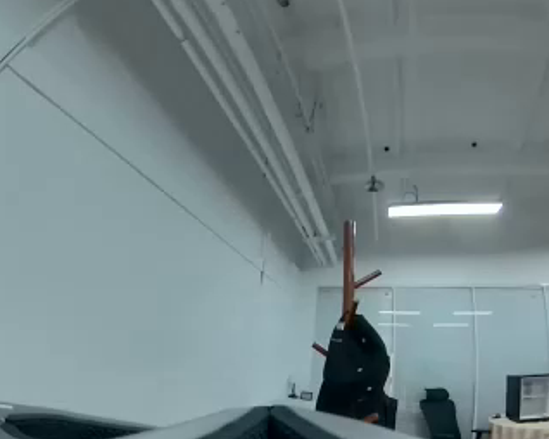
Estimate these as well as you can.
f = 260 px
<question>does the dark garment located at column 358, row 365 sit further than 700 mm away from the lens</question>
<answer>No.</answer>
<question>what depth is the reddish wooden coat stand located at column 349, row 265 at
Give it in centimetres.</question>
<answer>Roughly 68.6 cm.</answer>
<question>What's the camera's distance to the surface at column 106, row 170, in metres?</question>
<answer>Roughly 1.101 m.</answer>
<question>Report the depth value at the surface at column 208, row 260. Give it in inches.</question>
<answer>Roughly 69.0 in.</answer>
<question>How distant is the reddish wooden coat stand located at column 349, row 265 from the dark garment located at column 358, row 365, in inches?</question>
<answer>Roughly 11.1 in.</answer>
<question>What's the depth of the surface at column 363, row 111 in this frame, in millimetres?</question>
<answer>Roughly 1800 mm.</answer>
